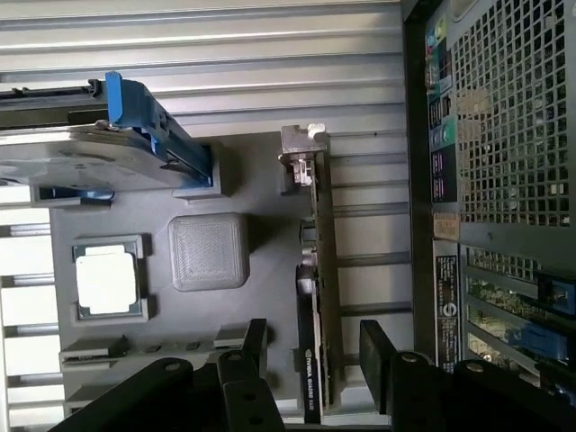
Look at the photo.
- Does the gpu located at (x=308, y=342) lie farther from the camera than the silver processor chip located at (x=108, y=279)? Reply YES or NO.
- NO.
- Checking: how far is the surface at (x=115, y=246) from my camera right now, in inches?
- 10.2 inches.
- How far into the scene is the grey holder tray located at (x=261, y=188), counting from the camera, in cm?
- 27.2 centimeters.
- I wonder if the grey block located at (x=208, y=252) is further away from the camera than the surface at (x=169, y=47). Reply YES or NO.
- NO.
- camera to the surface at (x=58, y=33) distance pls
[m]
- 0.276 meters.
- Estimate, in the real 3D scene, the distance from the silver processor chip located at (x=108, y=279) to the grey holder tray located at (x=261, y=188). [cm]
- 13.0 centimeters.
